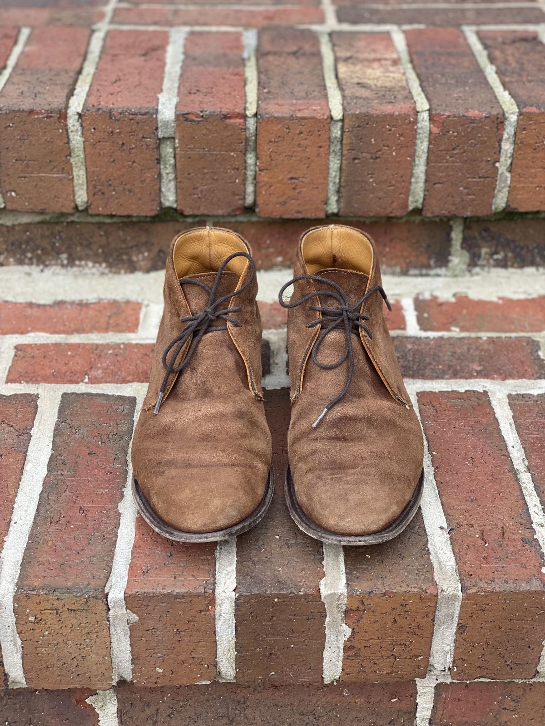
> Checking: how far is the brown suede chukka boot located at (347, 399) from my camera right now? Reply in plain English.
The z-distance from the camera to the brown suede chukka boot located at (347, 399) is 88.9 centimeters.
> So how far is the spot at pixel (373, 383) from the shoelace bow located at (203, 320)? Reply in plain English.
The actual distance between the spot at pixel (373, 383) and the shoelace bow located at (203, 320) is close to 14.7 centimeters.
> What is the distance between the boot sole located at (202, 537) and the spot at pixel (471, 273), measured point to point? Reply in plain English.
The Euclidean distance from the boot sole located at (202, 537) to the spot at pixel (471, 273) measures 46.4 centimeters.
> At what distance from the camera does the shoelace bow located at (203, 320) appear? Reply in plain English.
The scene depth at the shoelace bow located at (203, 320) is 91.2 centimeters.
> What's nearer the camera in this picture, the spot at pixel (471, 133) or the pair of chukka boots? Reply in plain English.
Measured from the camera, the closer of the spot at pixel (471, 133) and the pair of chukka boots is the pair of chukka boots.
